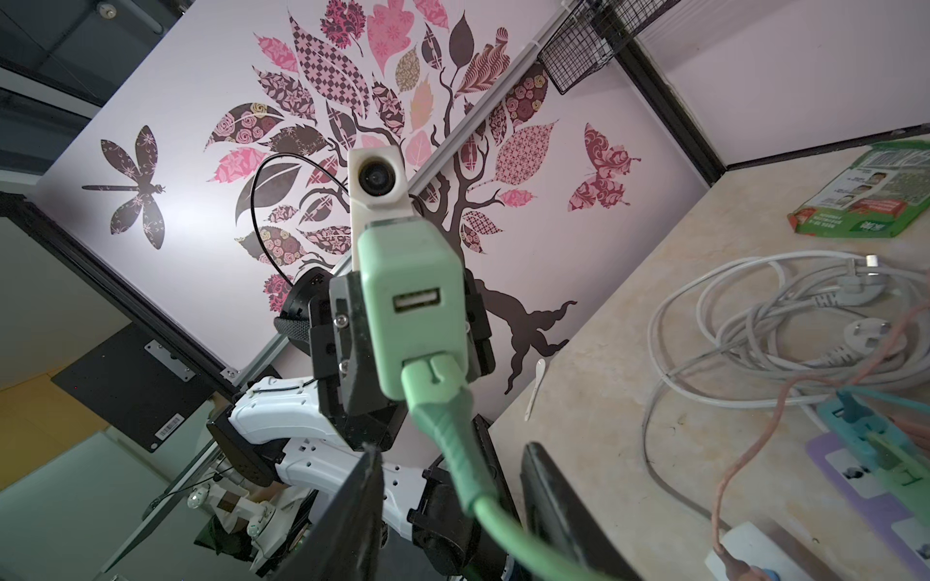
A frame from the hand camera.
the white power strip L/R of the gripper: Right
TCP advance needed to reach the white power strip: 7.6 centimeters
